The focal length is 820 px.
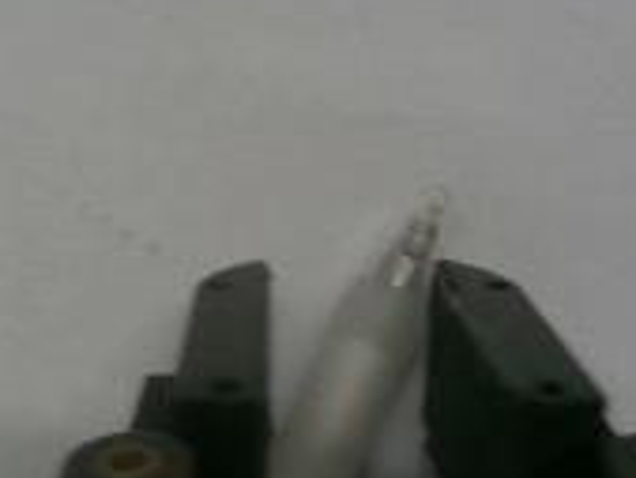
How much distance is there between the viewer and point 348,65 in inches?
4.86

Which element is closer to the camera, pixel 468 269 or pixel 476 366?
pixel 476 366

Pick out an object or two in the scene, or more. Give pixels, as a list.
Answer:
- clear pen [348,382]

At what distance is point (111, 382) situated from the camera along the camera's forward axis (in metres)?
0.11

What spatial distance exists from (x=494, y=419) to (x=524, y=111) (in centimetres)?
6.1

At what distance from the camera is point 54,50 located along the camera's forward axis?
4.77 inches

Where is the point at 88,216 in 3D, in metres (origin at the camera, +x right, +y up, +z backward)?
(-0.033, 0.003, -0.116)

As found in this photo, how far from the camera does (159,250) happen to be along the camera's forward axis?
0.378ft

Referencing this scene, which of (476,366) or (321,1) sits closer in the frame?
(476,366)

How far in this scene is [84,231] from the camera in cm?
11.5

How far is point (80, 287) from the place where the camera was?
11.3 cm

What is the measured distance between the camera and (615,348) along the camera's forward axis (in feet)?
0.38

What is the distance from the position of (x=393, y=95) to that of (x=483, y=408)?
0.191 ft

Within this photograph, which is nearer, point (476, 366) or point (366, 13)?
point (476, 366)

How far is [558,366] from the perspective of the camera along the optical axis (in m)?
0.08

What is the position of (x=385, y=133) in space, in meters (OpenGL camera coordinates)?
(0.010, 0.015, -0.121)

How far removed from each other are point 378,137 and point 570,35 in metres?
0.03

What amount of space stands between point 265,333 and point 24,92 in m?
0.06
